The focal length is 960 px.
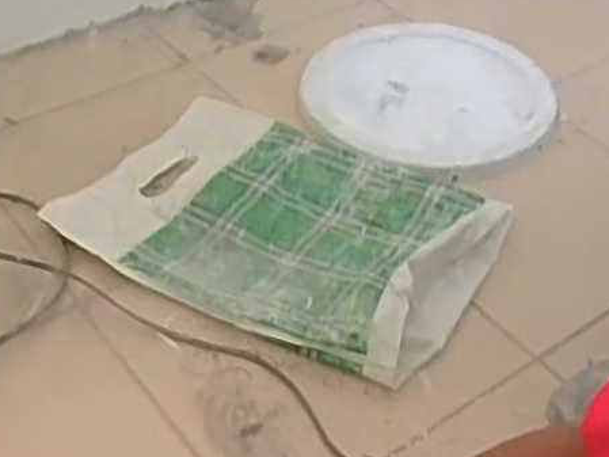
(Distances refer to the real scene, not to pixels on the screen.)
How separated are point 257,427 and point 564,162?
50.6 centimetres

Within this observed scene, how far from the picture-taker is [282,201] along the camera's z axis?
1021mm

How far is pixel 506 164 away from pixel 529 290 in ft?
0.620

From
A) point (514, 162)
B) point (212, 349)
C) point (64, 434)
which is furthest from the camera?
point (514, 162)

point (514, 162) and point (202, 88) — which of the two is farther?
point (202, 88)

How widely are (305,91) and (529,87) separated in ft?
0.903

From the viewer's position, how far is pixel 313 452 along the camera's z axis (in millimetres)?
785

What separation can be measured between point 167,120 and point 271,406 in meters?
0.467

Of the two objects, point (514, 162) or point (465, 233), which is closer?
point (465, 233)

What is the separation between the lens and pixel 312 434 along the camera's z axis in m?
0.799

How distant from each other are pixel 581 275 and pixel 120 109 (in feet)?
1.919

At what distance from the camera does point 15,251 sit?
0.957m

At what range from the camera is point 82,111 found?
1.167m

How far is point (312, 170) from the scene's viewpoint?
106.4 centimetres

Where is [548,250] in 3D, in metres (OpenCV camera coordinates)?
(0.248, 0.022, 0.968)

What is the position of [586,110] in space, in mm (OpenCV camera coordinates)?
(343, -144, 1157)

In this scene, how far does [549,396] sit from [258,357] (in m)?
0.258

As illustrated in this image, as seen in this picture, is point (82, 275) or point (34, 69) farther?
point (34, 69)

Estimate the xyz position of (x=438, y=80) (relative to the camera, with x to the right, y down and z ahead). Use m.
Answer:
(0.166, -0.183, 1.186)

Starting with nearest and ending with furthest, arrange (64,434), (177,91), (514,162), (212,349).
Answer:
(64,434) < (212,349) < (514,162) < (177,91)

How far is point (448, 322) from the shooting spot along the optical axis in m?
0.900

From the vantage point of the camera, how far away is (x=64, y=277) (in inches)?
36.35

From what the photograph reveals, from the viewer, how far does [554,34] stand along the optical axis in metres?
1.366
